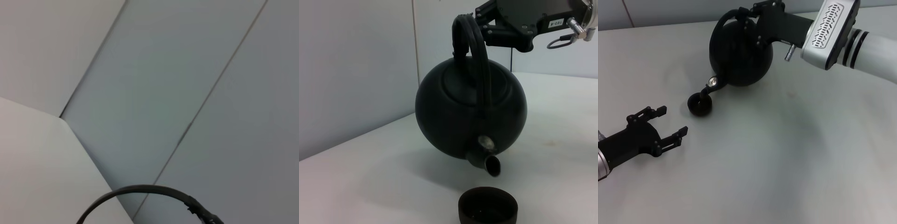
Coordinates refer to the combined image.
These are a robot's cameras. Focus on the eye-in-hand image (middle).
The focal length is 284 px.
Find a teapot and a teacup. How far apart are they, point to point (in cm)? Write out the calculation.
Teapot: at (471, 114), depth ≈ 26.8 cm
Teacup: at (488, 207), depth ≈ 27.6 cm
Difference across the image ≈ 9.1 cm
Depth difference = 27.6 - 26.8 = 0.8 cm
Total distance = sqrt(difference across the image^2 + depth difference^2) = sqrt(9.1^2 + 0.8^2) = 9.1 cm
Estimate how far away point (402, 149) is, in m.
0.424
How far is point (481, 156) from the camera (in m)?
0.252
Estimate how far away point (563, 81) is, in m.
0.737
